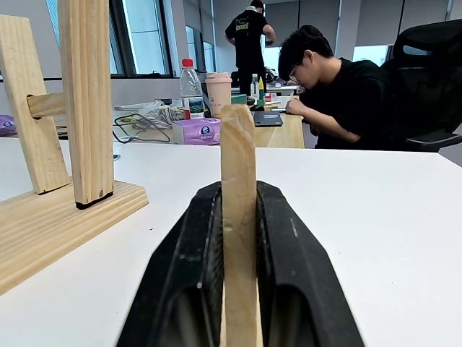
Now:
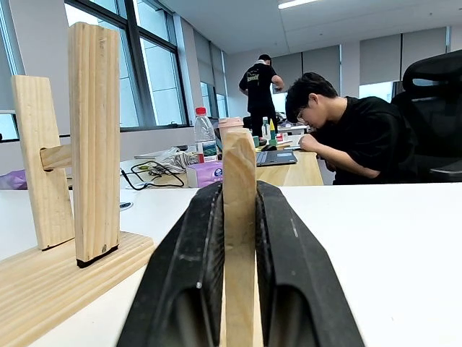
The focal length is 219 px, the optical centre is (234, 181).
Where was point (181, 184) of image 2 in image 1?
[167, 140]
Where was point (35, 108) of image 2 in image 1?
[19, 52]
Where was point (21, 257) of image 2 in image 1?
[17, 201]
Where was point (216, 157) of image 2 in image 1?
[202, 114]
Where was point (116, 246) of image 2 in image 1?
[111, 192]
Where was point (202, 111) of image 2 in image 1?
[189, 63]
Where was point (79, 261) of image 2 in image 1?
[78, 203]
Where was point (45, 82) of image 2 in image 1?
[25, 23]
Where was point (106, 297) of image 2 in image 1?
[106, 233]
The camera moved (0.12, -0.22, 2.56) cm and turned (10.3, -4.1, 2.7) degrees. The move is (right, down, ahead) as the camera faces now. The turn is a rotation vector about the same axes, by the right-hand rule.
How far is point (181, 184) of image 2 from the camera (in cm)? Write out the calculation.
In image 1: (167, 140)
Lens distortion: small
With the camera's turn undone = (167, 140) rotated by (-10.3, 4.1, -2.7) degrees = (184, 183)
Parallax in x = 184 - 181 = 3 px, too small to triangulate
Depth by eye: about 62.1 cm
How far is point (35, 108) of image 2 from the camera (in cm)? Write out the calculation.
In image 1: (19, 52)
Lens distortion: too large to triangulate
Depth by eye: about 25.2 cm
